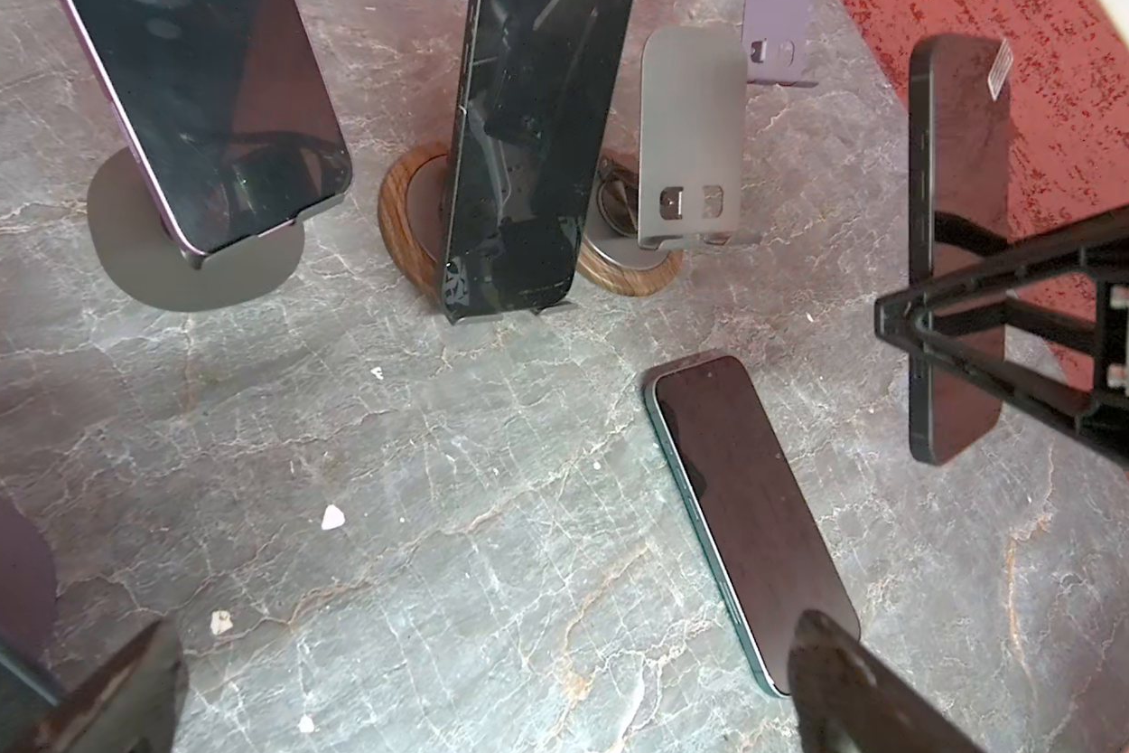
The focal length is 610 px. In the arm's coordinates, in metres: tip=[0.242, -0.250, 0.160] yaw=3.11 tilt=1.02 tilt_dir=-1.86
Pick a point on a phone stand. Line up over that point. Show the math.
Phone stand: pixel (142, 258)
Spot straight below the gripper: (316, 662)
Offset right in the image ≈ -0.087 m
Offset up in the image ≈ 0.135 m
Image right, in the arm's axes = (cos(yaw), sin(yaw)) = (cos(3.11), sin(3.11)) = (-1.000, 0.032)
Image up, in the arm's axes = (-sin(yaw), cos(yaw)) = (-0.032, -1.000)
Move = offset right × image right + offset up × image up = -0.087 × (-1.000, 0.032) + 0.135 × (-0.032, -1.000) = (0.083, -0.138) m
Target = tip + move = (0.242, -0.250) + (0.083, -0.138) = (0.325, -0.388) m
Distance to move = √(0.083² + (-0.138)²) = 0.161 m
Lined up already (within 0.02 m)? 0.161 ≥ 0.02, so no
